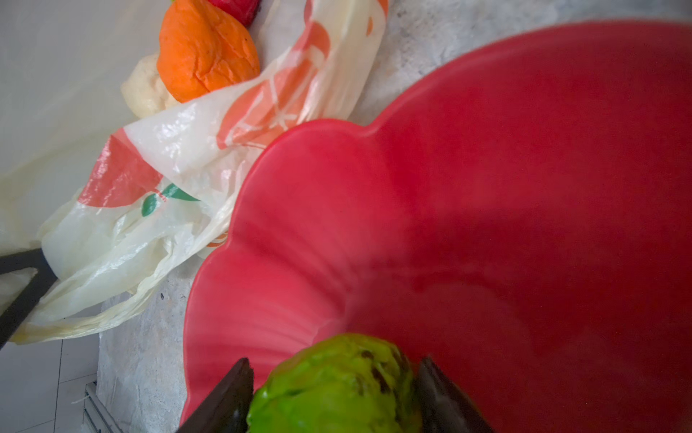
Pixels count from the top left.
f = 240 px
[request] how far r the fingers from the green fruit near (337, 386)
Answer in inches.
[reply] My estimate: 1.1 inches.
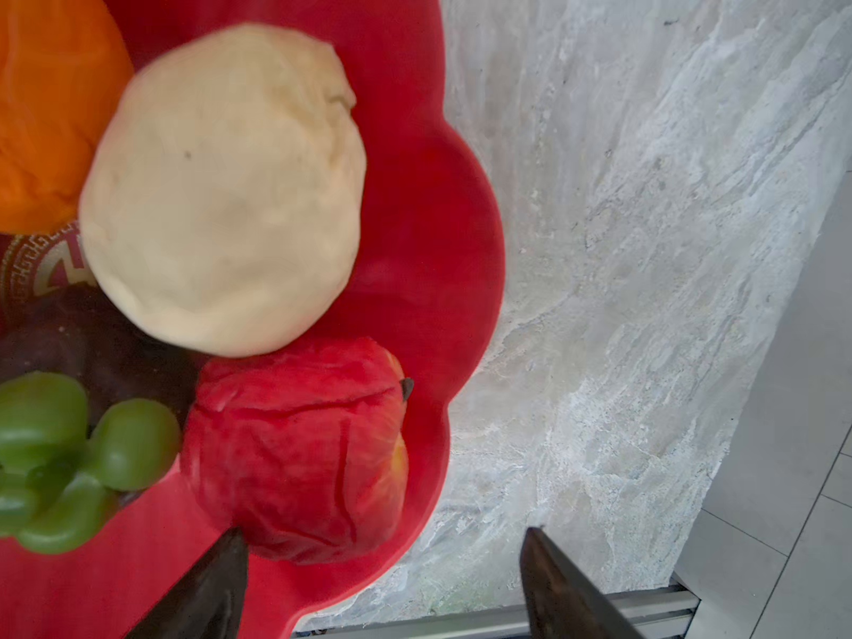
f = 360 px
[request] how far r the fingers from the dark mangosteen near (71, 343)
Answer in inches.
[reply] My estimate: 3.7 inches.
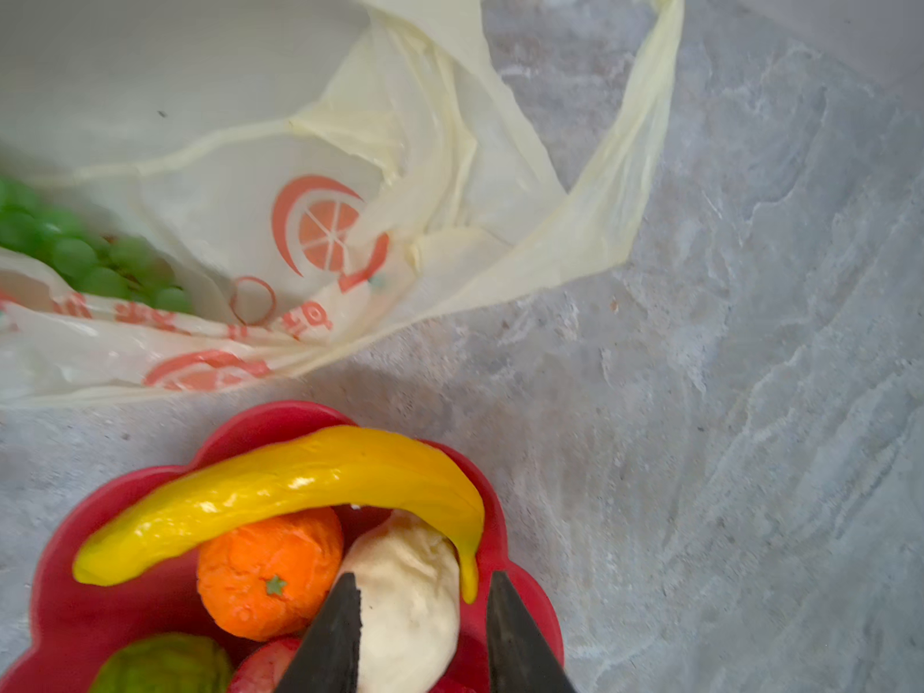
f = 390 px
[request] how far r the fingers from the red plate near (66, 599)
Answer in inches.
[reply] My estimate: 7.1 inches.
